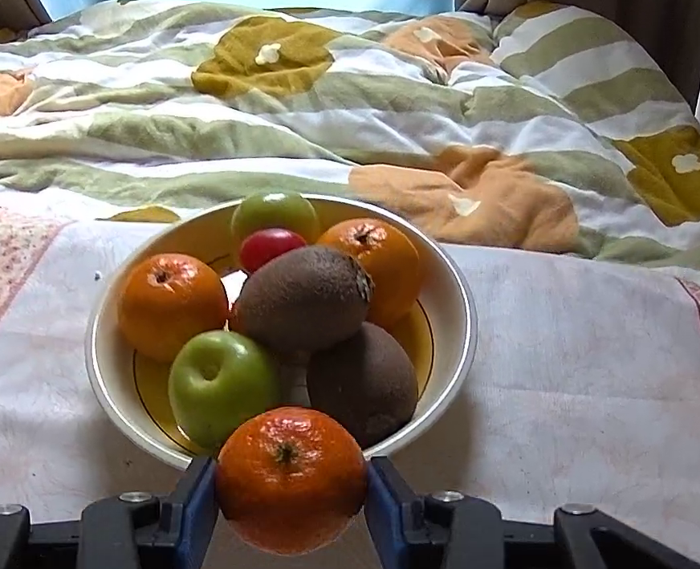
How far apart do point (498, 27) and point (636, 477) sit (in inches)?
43.91

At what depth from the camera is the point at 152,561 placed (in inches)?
3.45

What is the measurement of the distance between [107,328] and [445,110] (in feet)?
2.146

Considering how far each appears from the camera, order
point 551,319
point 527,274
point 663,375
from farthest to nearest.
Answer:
1. point 527,274
2. point 551,319
3. point 663,375

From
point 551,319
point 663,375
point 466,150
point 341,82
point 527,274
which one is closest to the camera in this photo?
point 663,375

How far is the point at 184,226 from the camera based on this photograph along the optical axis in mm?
352

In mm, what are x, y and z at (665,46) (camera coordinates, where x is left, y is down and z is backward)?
(-745, -562, -1180)

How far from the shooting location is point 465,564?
0.245 feet

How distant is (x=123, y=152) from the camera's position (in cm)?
82.9

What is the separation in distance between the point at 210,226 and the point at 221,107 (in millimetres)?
586

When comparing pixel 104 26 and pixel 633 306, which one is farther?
pixel 104 26

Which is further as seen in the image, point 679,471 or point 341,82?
point 341,82

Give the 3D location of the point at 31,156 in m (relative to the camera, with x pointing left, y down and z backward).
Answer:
(0.496, -0.211, -0.838)

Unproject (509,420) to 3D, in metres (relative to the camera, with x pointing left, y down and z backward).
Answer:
(-0.082, 0.067, -0.291)

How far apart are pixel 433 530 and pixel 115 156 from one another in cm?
84.7

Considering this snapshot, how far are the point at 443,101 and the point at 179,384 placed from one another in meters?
0.697

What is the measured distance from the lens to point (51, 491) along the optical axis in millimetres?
254

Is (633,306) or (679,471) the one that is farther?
(633,306)

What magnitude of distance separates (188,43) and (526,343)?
954 millimetres

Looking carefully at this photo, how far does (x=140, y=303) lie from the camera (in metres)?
0.287

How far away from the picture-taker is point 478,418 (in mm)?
292

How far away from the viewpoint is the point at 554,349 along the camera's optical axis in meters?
0.326

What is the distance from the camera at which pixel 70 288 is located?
0.362 meters
